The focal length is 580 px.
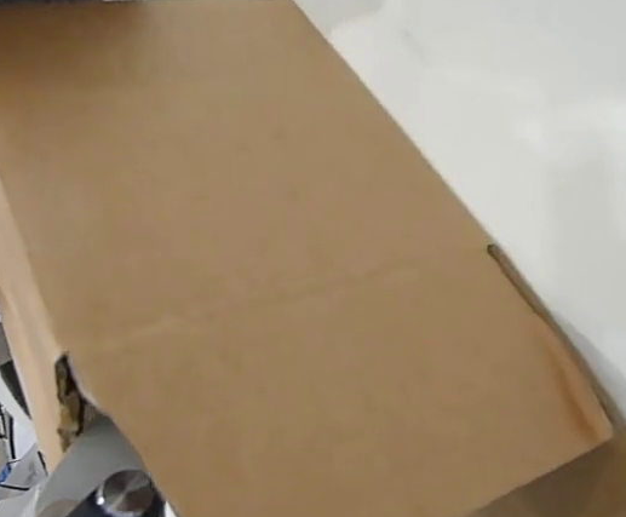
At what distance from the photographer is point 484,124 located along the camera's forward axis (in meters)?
0.111

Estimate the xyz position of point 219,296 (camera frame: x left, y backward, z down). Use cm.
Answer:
(1.5, -8.8, 0.5)

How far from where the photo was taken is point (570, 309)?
10.3cm

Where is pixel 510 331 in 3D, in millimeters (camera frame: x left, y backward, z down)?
(-33, -104, 12)

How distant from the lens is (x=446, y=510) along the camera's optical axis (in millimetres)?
82

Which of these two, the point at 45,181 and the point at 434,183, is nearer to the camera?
the point at 45,181

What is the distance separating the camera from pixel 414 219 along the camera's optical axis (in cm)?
11.1

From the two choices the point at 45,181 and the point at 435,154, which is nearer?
the point at 45,181

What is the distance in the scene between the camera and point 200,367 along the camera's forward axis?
80 mm

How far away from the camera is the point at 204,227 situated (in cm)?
9.3

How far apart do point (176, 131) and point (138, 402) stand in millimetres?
50

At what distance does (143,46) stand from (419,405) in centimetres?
8.3

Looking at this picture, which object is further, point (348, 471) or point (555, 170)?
point (555, 170)

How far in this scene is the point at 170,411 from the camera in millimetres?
75

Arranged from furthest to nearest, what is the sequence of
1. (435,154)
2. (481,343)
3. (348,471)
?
(435,154) > (481,343) > (348,471)

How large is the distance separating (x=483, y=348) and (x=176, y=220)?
0.055 metres

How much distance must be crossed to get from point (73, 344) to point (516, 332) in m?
0.073

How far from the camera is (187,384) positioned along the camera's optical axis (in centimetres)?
7.8

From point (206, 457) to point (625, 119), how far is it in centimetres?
7.7

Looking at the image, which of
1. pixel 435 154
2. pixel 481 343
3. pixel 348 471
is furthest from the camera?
pixel 435 154

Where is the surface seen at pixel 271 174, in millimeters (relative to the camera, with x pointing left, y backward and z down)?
(8, -105, -15)

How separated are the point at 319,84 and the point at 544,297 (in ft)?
0.200

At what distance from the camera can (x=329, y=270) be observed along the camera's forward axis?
9.8 cm
